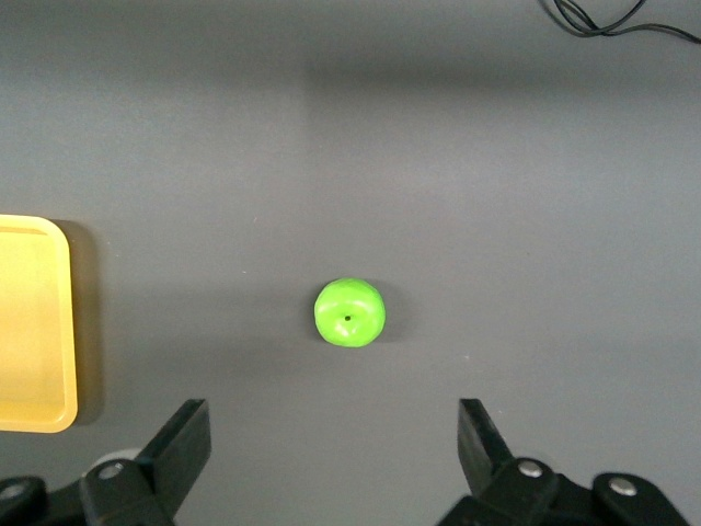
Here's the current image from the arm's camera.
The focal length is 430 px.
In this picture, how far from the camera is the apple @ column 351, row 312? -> 45.1 centimeters
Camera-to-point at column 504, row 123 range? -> 48.0 centimeters
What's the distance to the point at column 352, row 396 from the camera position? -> 54.0 centimeters
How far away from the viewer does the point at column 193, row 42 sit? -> 46.8 centimeters
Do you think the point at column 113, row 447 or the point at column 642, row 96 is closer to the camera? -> the point at column 642, row 96
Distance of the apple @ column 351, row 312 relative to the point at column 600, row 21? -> 42.0 centimeters
